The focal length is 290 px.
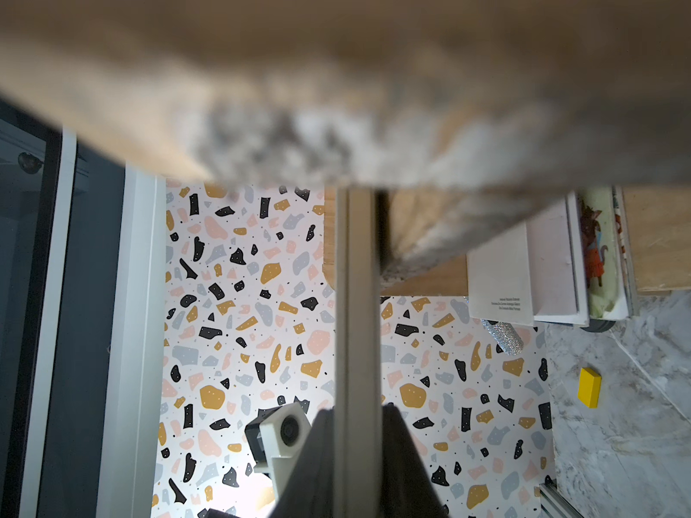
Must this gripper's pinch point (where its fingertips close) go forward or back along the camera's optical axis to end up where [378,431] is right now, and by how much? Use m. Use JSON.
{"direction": "back", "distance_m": 0.036}

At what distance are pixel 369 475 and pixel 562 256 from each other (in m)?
0.268

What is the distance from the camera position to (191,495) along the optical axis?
2.387 feet

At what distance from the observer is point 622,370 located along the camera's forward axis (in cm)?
45.4

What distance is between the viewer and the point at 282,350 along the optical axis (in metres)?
0.756

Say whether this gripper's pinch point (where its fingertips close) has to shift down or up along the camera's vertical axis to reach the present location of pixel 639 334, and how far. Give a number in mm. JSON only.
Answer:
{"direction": "down", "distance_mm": 59}

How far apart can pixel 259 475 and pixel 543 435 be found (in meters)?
0.695

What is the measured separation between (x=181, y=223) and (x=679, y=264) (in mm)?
904

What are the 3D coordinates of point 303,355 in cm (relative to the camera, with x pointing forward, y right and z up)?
(75.1, -10.5, -22.9)

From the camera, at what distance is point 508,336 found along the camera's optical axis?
0.521 meters

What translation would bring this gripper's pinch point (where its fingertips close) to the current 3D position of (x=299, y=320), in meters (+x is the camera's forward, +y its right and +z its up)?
(0.665, -0.122, -0.098)

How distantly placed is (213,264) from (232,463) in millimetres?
463

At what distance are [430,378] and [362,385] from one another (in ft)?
2.412

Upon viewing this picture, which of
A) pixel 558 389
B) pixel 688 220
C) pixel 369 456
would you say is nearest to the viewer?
pixel 369 456

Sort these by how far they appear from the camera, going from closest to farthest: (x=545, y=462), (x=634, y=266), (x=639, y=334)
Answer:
(x=634, y=266) < (x=639, y=334) < (x=545, y=462)

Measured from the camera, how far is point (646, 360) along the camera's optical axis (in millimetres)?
416

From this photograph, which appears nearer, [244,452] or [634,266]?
[634,266]

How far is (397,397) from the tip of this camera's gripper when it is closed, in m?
0.693

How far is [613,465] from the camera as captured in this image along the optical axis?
0.472m

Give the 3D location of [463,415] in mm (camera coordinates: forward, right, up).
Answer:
(702, 291, -358)

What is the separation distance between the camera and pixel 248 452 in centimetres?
73.1

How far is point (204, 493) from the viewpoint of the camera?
726mm

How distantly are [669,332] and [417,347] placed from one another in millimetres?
453

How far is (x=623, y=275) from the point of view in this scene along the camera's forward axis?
0.726 ft

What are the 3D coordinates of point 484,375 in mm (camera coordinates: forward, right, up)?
(708, 348, -271)

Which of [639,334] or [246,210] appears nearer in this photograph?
[639,334]
